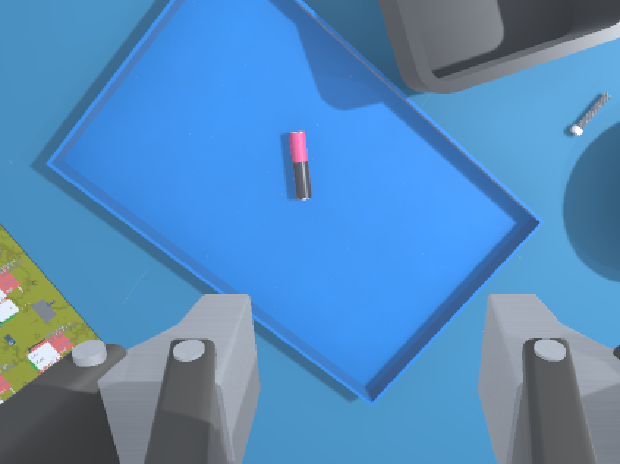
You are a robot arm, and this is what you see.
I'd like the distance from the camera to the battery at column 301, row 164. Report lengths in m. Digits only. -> 0.372
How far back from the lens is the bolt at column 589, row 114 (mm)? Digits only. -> 367
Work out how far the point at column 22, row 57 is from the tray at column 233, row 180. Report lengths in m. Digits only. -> 0.150
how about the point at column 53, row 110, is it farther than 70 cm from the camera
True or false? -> False
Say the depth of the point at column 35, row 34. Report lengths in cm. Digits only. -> 36.9
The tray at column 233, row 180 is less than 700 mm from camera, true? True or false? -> True
